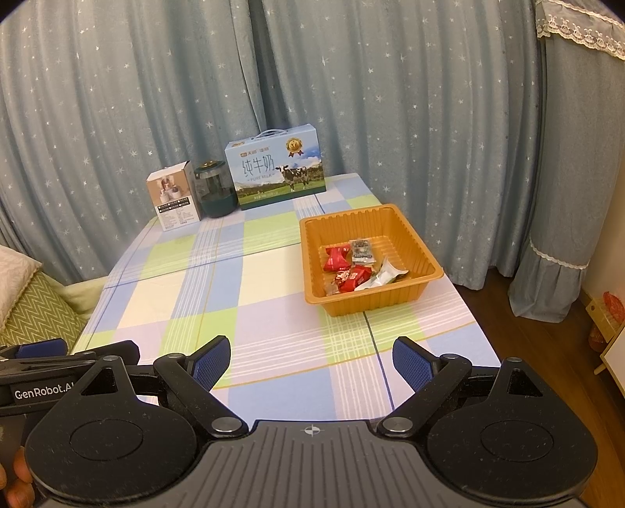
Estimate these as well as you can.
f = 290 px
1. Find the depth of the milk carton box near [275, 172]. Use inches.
33.0 in
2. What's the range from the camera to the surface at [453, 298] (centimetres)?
45.4 cm
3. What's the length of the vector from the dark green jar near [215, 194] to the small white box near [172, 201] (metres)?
0.143 m
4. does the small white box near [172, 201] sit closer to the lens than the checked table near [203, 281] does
No
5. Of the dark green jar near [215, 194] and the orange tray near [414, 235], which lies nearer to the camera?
The orange tray
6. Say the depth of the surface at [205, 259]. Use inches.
27.2 in
